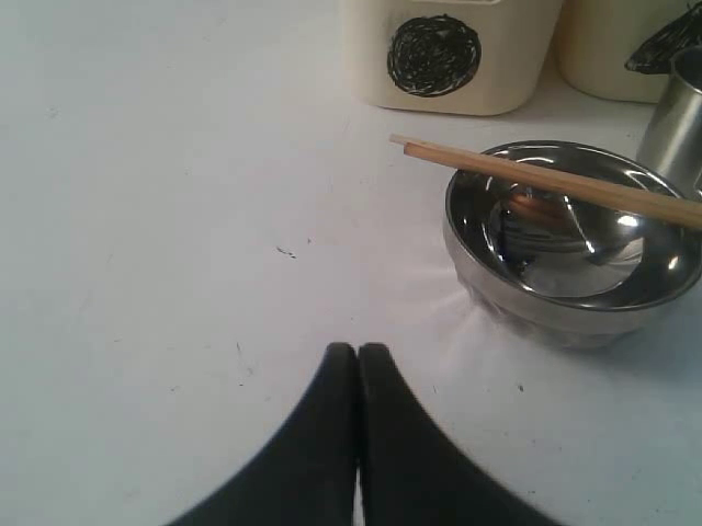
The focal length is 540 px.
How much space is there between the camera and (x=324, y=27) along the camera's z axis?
56.5cm

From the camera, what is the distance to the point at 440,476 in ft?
0.23

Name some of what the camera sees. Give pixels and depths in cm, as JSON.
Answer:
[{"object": "round polished steel bowl", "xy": [572, 252], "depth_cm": 27.4}]

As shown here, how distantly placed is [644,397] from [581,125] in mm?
238

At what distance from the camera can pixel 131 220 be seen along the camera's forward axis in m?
0.35

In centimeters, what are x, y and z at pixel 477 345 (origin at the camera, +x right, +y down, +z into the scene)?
(6.6, 5.5, 27.7)

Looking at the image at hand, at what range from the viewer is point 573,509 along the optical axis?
0.22 m

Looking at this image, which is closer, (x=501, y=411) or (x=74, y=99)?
(x=501, y=411)

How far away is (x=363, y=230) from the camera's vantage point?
0.34 metres

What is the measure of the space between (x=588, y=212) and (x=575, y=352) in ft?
0.23

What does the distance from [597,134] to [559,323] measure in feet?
0.79

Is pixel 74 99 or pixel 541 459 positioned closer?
pixel 541 459

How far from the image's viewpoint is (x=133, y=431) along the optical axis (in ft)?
0.81

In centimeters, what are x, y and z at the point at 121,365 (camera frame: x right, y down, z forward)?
(-11.4, 6.4, 27.2)

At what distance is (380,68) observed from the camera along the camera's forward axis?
0.41 metres

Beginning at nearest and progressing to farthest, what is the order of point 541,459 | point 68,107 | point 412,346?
point 541,459
point 412,346
point 68,107

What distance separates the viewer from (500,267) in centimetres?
26.9
